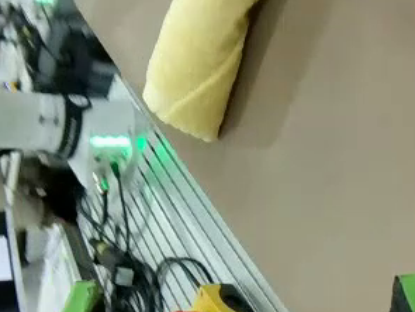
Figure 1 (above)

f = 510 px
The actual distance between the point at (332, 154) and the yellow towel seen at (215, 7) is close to 0.159 metres.
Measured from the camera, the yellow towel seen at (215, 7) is 0.418 metres away.
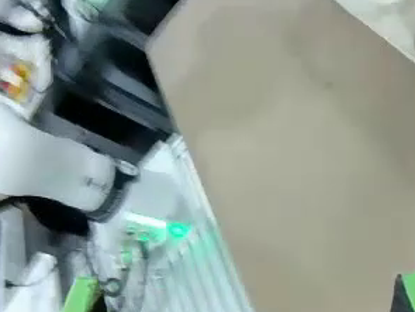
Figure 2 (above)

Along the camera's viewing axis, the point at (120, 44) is 2.198 metres out.
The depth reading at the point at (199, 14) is 0.902 metres.
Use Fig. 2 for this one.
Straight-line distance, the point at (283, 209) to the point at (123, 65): 1.753 metres.
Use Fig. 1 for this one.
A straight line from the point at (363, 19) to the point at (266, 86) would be 0.116 metres long.
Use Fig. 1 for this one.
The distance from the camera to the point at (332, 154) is 0.365 metres.
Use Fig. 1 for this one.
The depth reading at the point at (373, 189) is 0.329 metres.
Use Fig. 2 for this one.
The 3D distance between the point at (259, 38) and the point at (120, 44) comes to 1.564 metres.
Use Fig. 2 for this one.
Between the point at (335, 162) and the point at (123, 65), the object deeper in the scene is the point at (123, 65).
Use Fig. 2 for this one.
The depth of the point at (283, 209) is 0.584 metres.
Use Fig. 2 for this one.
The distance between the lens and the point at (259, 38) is 0.738 metres.
